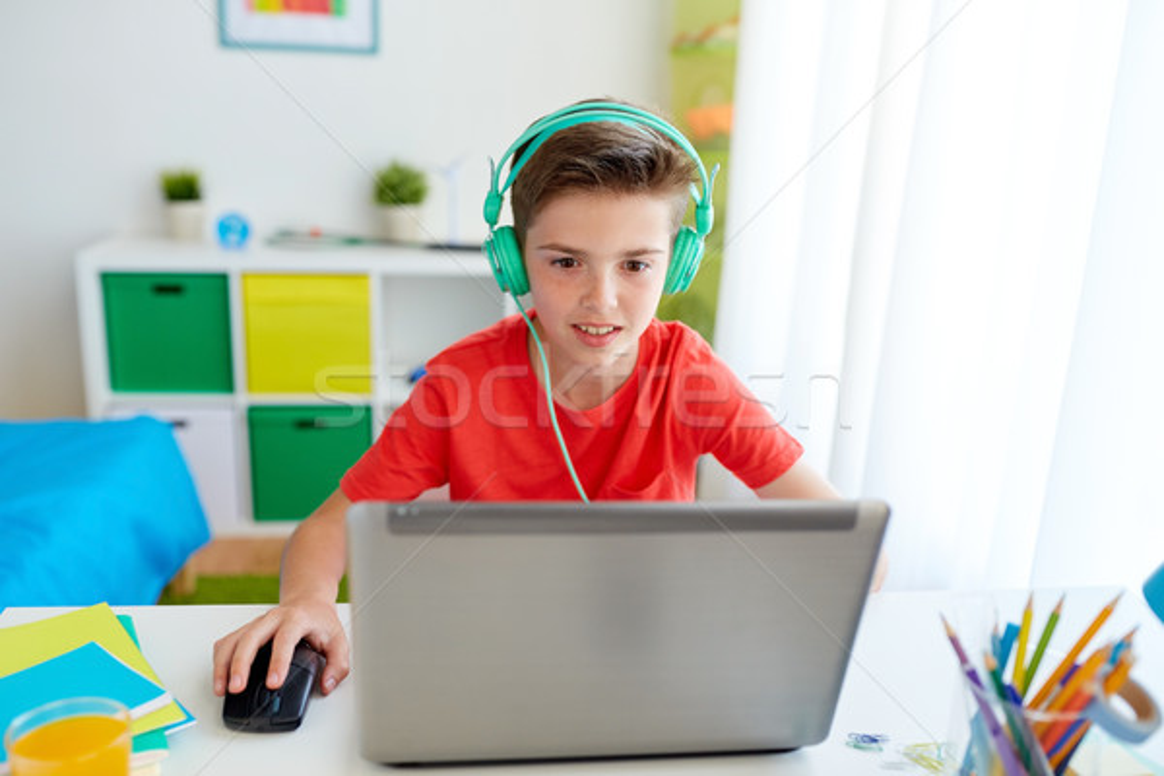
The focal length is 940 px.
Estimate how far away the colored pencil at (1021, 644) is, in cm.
61.0
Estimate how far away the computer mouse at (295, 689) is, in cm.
73.3
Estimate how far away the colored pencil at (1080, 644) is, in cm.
58.9
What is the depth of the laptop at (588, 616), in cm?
60.4
